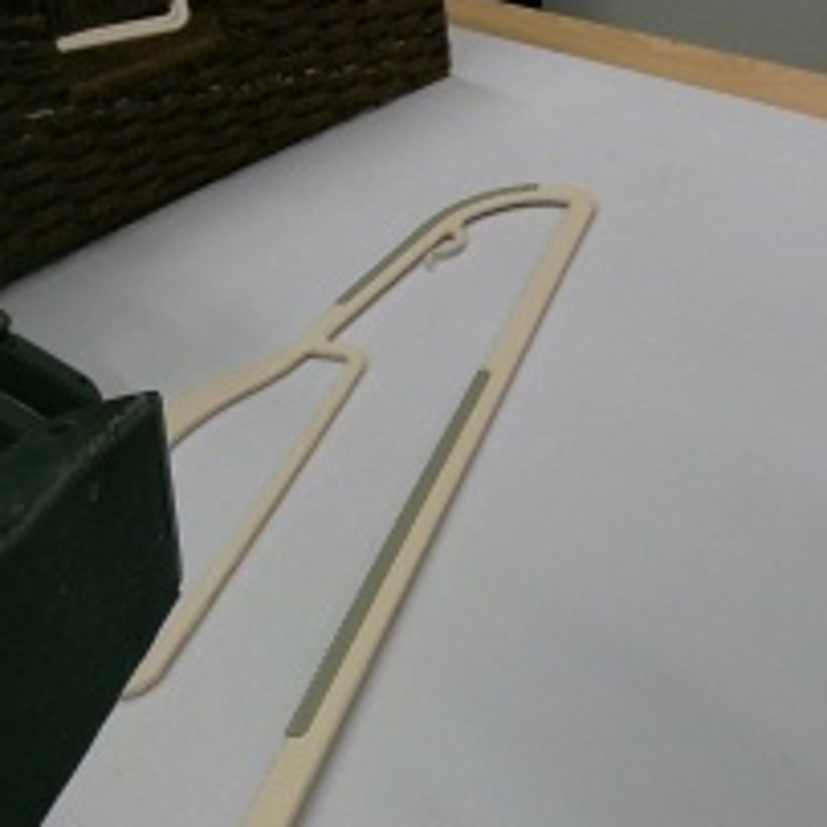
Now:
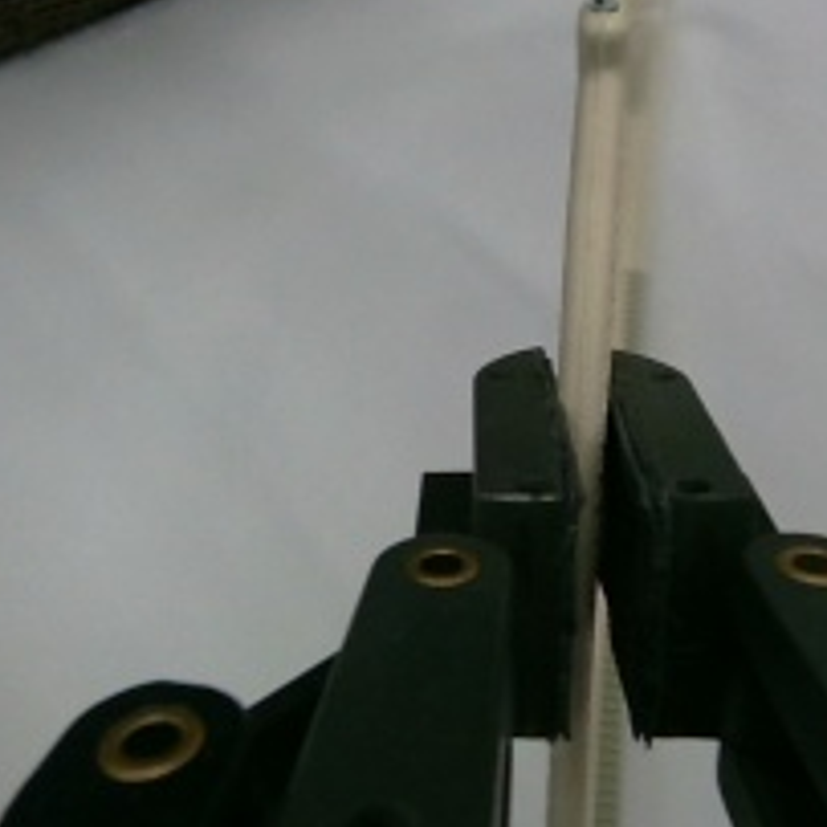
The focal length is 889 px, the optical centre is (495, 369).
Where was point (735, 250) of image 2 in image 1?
[510, 342]
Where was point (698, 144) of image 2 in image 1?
[488, 278]
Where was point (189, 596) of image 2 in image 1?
hidden
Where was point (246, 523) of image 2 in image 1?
hidden
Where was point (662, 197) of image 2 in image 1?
[458, 316]
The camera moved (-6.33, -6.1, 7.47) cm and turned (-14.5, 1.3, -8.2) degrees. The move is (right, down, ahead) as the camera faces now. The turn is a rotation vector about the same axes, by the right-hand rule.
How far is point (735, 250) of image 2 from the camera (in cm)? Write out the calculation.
In image 1: (510, 342)
Lens distortion: small
Corrected for the turn = (510, 342) rotated by (14.5, -1.3, 8.2) degrees = (510, 112)
Parallax in x = 510 - 735 = -225 px
Pixels from centre = 510 - 495 = 15 px
Depth = (focal length * move right - pixels from centre * move ahead) / parallax = (889 * (-6.33) - 15 * 7.47) / (-225) = (-5627.37 - 112.05) / (-225) = -5739.42 / (-225) = 25.5 cm
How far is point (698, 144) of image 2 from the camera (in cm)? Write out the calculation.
In image 1: (488, 278)
Lens distortion: small
Corrected for the turn = (488, 278) rotated by (14.5, -1.3, 8.2) degrees = (497, 39)
Parallax in x = 497 - 698 = -201 px
Pixels from centre = 497 - 495 = 2 px
Depth = (focal length * move right - pixels from centre * move ahead) / parallax = (889 * (-6.33) - 2 * 7.47) / (-201) = (-5627.37 - 14.94) / (-201) = -5642.31 / (-201) = 28.1 cm
